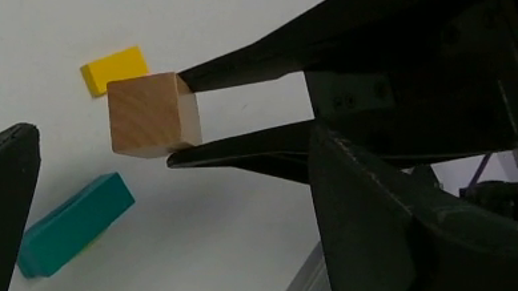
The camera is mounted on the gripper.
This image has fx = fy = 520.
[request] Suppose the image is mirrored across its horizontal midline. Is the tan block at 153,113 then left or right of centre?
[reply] left
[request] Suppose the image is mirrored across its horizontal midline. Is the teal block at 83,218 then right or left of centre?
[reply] left
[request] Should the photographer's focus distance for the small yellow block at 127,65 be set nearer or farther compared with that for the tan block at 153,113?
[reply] farther
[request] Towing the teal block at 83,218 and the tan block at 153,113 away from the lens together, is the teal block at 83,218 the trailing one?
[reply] no
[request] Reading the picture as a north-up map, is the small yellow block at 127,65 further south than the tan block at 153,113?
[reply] no
